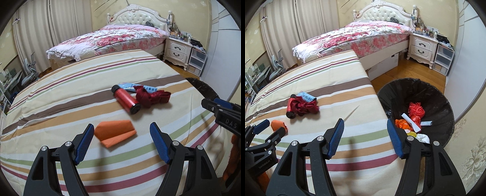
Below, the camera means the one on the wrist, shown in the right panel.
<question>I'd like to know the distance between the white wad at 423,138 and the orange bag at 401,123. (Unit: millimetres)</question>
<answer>95 millimetres</answer>
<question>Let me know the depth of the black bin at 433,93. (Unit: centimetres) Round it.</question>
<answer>29 centimetres</answer>
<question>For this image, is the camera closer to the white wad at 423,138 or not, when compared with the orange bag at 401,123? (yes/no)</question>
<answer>yes</answer>
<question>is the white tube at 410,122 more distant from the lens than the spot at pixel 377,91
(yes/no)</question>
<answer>no</answer>
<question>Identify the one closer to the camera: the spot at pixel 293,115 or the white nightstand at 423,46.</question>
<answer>the spot at pixel 293,115</answer>
